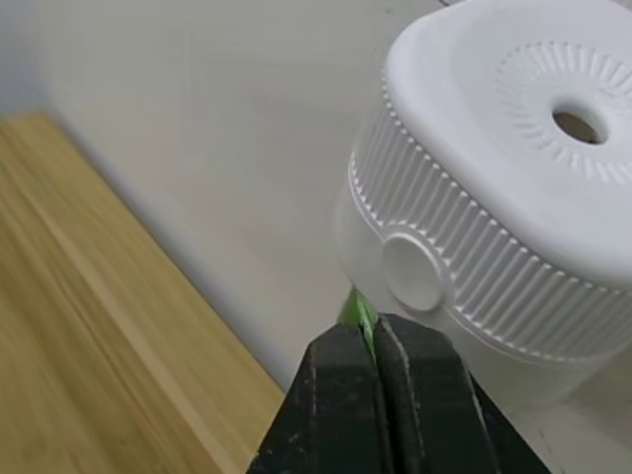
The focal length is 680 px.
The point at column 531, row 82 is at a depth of 4.1 inches.
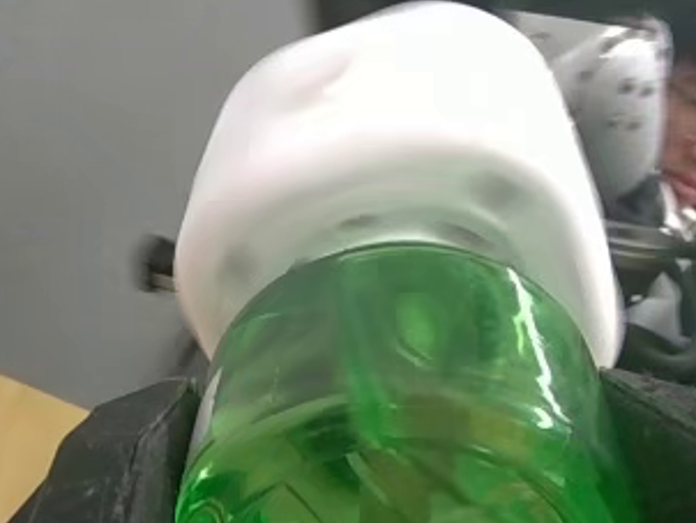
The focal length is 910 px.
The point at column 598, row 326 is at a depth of 4.5 inches.
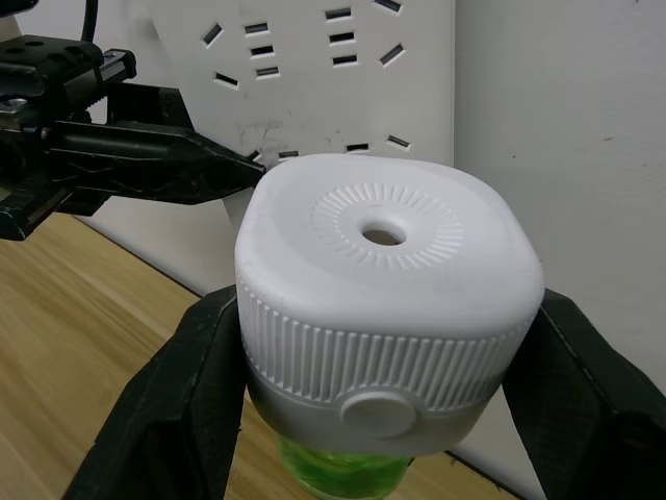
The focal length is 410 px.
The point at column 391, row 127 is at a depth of 5.3 inches.
